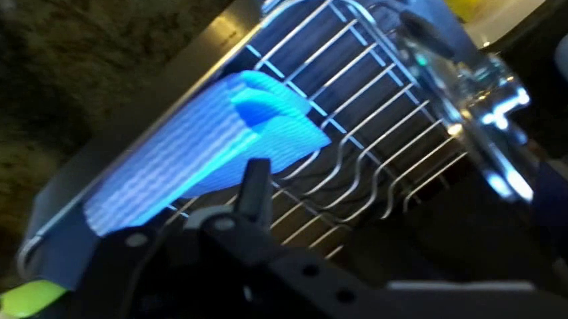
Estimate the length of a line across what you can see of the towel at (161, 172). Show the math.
Actual size ≈ 18.9 cm
Endpoints: (84, 214), (302, 97)
Size in the image = √((302 - 84)² + (214 - 97)²) = 247 px
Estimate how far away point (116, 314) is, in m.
0.085
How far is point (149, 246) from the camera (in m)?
0.105
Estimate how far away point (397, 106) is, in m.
0.483
